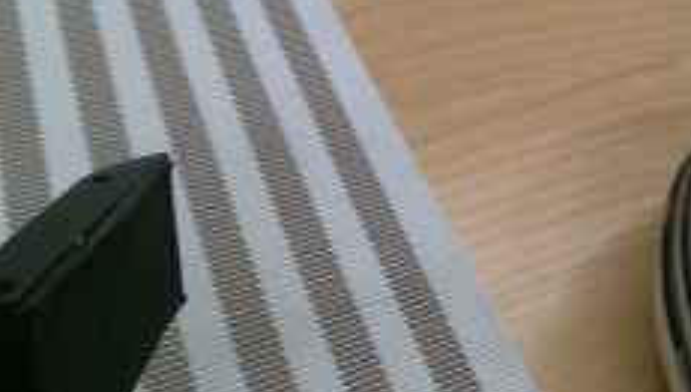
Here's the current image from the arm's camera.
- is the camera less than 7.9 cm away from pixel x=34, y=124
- no
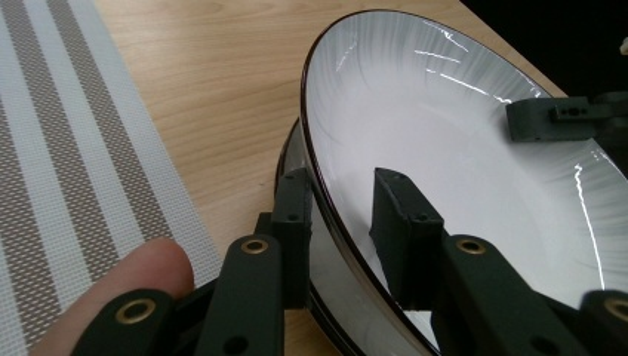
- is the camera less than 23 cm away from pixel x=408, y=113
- yes
